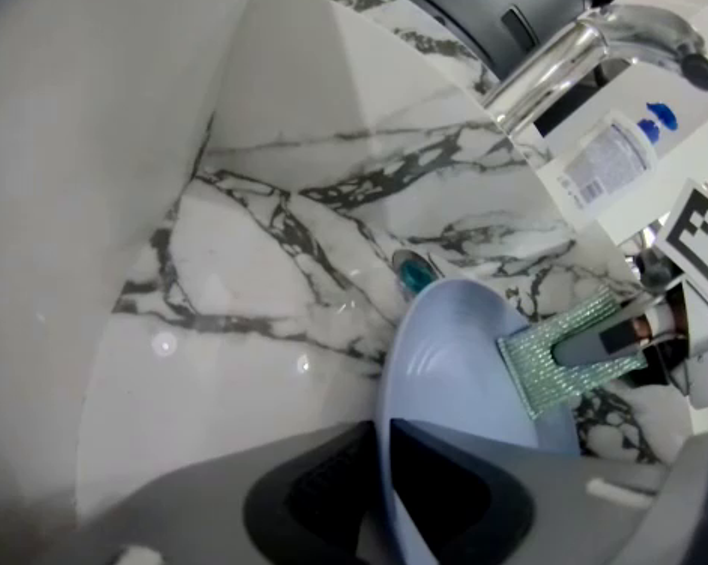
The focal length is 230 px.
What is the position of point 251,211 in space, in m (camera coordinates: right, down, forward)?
(-0.069, -0.049, 0.148)

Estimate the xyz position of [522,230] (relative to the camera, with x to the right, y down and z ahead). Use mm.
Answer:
(182, -62, 210)

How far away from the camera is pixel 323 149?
15.3cm

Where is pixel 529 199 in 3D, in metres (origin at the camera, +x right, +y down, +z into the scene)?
(0.166, -0.086, 0.177)

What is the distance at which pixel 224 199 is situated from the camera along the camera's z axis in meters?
0.142

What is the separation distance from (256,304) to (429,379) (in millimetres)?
113

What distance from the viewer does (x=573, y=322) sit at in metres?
0.144

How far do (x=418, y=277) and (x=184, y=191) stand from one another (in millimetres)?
194

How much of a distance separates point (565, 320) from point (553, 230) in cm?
12.0

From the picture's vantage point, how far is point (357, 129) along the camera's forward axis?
0.468 ft

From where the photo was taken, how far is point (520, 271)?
10.51 inches

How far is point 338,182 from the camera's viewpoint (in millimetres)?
175

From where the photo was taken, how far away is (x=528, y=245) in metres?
0.227

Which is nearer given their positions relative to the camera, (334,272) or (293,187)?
(334,272)

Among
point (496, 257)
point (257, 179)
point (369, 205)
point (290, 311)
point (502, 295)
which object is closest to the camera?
point (290, 311)

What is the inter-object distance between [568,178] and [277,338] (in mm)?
321

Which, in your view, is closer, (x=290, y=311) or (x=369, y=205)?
(x=290, y=311)

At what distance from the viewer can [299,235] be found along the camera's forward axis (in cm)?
15.7

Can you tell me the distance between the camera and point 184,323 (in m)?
0.089

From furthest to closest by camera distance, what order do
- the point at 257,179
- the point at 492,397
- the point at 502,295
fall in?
the point at 502,295 → the point at 257,179 → the point at 492,397

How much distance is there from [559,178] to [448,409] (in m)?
0.274

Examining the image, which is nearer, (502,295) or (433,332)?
(433,332)

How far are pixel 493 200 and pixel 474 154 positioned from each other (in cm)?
5.4
